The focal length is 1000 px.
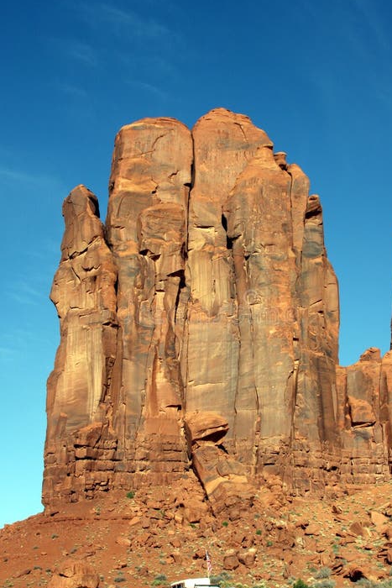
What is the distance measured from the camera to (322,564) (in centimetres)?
5407

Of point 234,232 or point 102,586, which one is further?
point 234,232

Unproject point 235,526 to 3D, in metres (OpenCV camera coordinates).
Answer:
(2.27, 13.38, 57.71)

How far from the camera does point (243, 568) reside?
53.8m

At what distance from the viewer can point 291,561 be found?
54249 mm

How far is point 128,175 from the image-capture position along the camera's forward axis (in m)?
71.1

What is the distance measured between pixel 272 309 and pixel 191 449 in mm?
10689

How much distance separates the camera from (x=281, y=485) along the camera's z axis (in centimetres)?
6237

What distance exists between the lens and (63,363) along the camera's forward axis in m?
65.6

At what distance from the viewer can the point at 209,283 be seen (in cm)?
6857

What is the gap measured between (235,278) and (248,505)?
16.6 metres

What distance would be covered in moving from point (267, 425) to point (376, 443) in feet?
31.5

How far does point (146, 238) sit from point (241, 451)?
51.7 feet

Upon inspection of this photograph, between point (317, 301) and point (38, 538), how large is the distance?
25223 millimetres

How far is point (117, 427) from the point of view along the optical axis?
6467cm

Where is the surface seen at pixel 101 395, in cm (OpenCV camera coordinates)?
(-606, 646, 6421)

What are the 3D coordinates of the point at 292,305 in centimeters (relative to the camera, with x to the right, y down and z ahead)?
(646, 76, 6715)

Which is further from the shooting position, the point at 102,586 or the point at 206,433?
the point at 206,433

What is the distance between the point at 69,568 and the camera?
55.0 m

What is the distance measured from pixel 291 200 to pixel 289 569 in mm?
28667
